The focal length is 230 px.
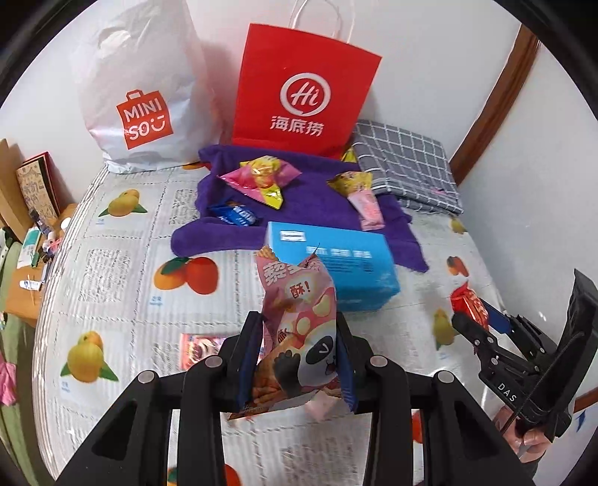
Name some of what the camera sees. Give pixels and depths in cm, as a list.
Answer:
- purple towel (299,213): 35.6 cm

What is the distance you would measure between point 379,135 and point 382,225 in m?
0.27

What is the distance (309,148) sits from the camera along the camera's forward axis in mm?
410

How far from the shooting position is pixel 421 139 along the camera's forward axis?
50.4 cm

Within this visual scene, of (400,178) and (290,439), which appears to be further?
(400,178)

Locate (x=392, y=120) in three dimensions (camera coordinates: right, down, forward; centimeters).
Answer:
(25.6, -36.2, 48.0)

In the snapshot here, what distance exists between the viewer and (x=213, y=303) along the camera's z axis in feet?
0.81

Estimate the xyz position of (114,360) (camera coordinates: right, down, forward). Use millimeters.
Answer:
(-193, 108, 173)

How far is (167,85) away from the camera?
0.22 metres

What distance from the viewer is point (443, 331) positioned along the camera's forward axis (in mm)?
296

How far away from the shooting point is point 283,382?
0.265 ft

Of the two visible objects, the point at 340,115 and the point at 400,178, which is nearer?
the point at 340,115

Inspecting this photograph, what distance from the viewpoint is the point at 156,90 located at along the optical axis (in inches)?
8.64

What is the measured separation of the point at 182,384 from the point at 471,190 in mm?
855

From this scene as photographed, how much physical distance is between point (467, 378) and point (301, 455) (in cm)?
28.2

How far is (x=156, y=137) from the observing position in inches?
11.32

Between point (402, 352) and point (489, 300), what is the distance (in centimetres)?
29.6

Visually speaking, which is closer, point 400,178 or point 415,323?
point 415,323
